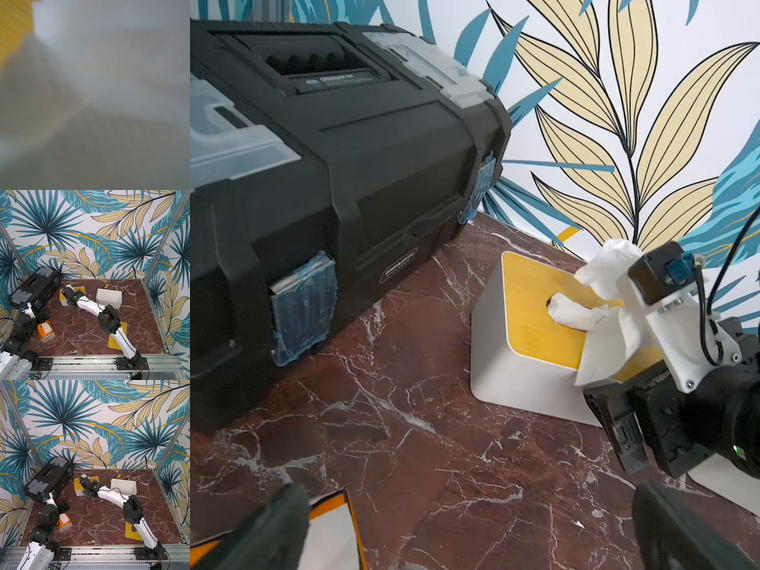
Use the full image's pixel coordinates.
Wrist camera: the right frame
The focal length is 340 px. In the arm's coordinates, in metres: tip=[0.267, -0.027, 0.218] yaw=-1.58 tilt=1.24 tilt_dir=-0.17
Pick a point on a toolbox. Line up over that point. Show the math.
Toolbox: pixel (246, 184)
Spot straight below the gripper: (368, 560)
Gap right in the image ≈ -0.108 m
Gap up in the image ≈ 0.132 m
Image right, in the arm's axes = (cos(yaw), sin(yaw)) = (cos(-1.58), sin(-1.58)) = (-0.009, -1.000)
Image up, in the arm's axes = (-sin(yaw), cos(yaw)) = (1.000, -0.009)
Move = gap right × image right + gap up × image up = -0.108 × (-0.009, -1.000) + 0.132 × (1.000, -0.009) = (0.133, 0.107) m
Goal = tip + move = (0.267, -0.027) + (0.133, 0.107) = (0.400, 0.080) m
Distance to move = √(0.133² + 0.107²) = 0.171 m
Already lined up (within 0.02 m)? 0.171 ≥ 0.02, so no
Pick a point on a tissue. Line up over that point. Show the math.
Tissue: pixel (606, 273)
Spot straight below the gripper: (368, 560)
Gap right in the image ≈ 0.153 m
Gap up in the image ≈ 0.194 m
Image right, in the arm's axes = (cos(yaw), sin(yaw)) = (cos(-1.58), sin(-1.58)) = (-0.009, -1.000)
Image up, in the arm's axes = (-sin(yaw), cos(yaw)) = (1.000, -0.009)
Move = gap right × image right + gap up × image up = 0.153 × (-0.009, -1.000) + 0.194 × (1.000, -0.009) = (0.193, -0.155) m
Goal = tip + move = (0.267, -0.027) + (0.193, -0.155) = (0.460, -0.182) m
Distance to move = √(0.193² + (-0.155)²) = 0.248 m
Already lined up (within 0.02 m)? 0.248 ≥ 0.02, so no
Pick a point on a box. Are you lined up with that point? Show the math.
Box: pixel (527, 321)
Spot straight below the gripper: (368, 560)
Gap right in the image ≈ 0.112 m
Gap up in the image ≈ 0.179 m
Image right, in the arm's axes = (cos(yaw), sin(yaw)) = (cos(-1.58), sin(-1.58)) = (-0.009, -1.000)
Image up, in the arm's axes = (-sin(yaw), cos(yaw)) = (1.000, -0.009)
Move = gap right × image right + gap up × image up = 0.112 × (-0.009, -1.000) + 0.179 × (1.000, -0.009) = (0.178, -0.114) m
Goal = tip + move = (0.267, -0.027) + (0.178, -0.114) = (0.445, -0.141) m
Distance to move = √(0.178² + (-0.114)²) = 0.211 m
Lined up (within 0.02 m)? 0.211 ≥ 0.02, so no
